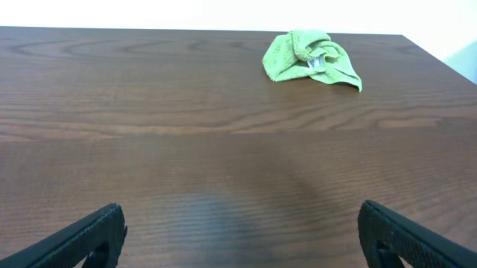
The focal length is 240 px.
1. In the picture from the camera on the wrist, what's the up/down difference between the small white tag and the gripper's direction line? Roughly is fine. Say it as you would aloud.
eight millimetres up
2. What direction, left or right, puts the gripper in line with the small white tag?
right
3. Teleop check — nudging the hand 220 millimetres forward, would it still be short of the small white tag?
yes
